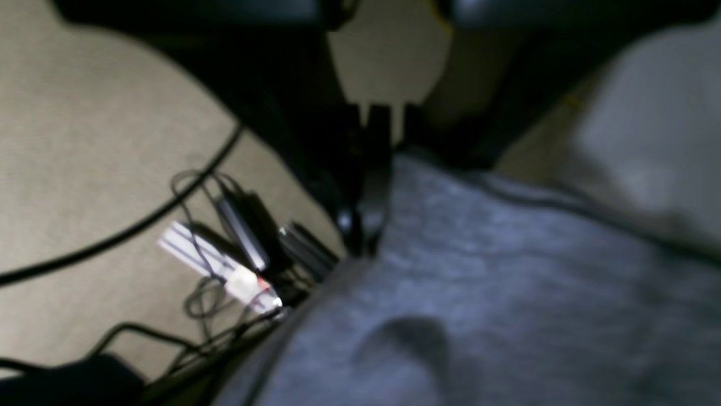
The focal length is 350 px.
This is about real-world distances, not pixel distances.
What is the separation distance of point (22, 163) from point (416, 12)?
1.053 metres

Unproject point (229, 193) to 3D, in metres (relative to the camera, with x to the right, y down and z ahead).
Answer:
(-0.310, -0.023, 0.858)

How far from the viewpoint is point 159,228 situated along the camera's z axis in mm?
902

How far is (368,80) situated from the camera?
90.3cm

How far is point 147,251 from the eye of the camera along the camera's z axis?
89.6 cm

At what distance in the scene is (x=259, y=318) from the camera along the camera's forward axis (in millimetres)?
814

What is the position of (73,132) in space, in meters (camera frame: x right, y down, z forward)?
(-0.698, -0.177, 0.947)

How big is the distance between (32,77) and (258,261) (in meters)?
0.773

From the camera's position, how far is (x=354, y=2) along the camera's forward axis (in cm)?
92.6

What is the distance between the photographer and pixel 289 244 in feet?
2.751

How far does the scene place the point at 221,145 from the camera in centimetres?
91.3

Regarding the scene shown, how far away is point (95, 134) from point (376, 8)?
768 millimetres

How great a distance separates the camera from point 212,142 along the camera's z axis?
0.915 metres

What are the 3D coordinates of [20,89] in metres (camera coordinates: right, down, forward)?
(-0.867, -0.294, 0.976)

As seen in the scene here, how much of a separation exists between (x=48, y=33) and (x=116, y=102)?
0.287m

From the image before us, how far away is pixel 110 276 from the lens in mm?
895

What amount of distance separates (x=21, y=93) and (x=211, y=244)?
0.653 metres

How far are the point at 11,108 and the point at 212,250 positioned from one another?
66.4 centimetres
